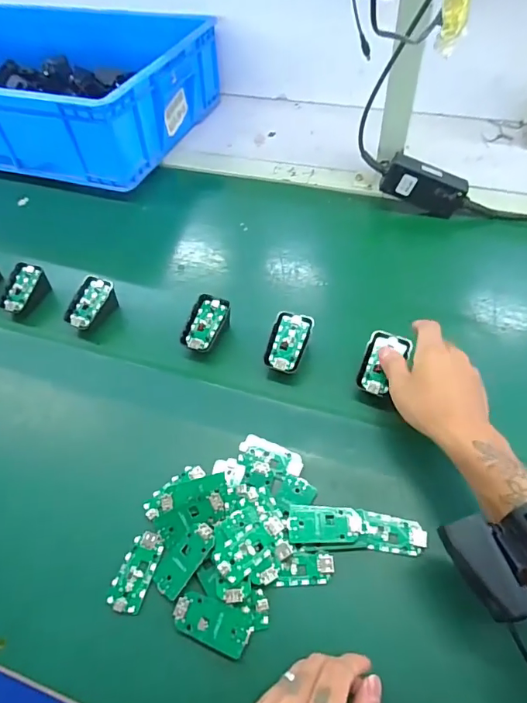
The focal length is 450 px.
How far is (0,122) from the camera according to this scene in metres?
0.72

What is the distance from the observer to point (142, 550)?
408 mm

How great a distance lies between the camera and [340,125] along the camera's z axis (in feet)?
2.81

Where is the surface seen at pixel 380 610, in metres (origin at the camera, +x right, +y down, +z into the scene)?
(0.097, 0.216, 0.377)

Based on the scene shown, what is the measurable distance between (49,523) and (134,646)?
0.14m

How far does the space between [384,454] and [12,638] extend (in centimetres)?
36.6

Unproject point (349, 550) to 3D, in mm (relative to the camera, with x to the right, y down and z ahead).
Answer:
(75, 174, 394)

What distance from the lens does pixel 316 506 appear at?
414 millimetres

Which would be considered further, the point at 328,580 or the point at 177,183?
the point at 177,183

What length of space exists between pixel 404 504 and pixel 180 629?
0.22m

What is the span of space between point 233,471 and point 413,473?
172 millimetres

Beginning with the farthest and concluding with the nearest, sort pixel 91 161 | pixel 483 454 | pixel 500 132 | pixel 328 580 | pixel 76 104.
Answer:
pixel 500 132 → pixel 91 161 → pixel 76 104 → pixel 328 580 → pixel 483 454

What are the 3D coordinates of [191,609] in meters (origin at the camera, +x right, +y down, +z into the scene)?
(-0.060, 0.214, 0.375)

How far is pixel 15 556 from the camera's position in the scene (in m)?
0.42

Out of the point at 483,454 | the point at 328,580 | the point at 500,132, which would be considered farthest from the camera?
the point at 500,132

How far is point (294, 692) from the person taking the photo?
30.0cm

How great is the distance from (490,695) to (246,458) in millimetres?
266

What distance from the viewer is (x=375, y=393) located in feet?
1.57

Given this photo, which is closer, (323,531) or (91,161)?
(323,531)

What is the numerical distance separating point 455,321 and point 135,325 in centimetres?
93.2

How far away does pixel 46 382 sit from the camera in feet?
1.78

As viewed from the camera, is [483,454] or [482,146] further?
[482,146]

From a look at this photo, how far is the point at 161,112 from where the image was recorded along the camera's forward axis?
75.9cm
